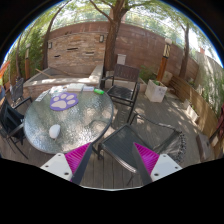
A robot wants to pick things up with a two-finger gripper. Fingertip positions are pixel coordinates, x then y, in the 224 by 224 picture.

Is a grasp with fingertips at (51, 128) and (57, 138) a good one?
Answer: Yes

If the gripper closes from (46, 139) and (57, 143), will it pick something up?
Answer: No

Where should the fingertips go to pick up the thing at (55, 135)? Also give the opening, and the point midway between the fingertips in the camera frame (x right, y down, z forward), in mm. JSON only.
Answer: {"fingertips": [[49, 135], [61, 128]], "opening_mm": 90, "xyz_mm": [-319, 114, 408]}

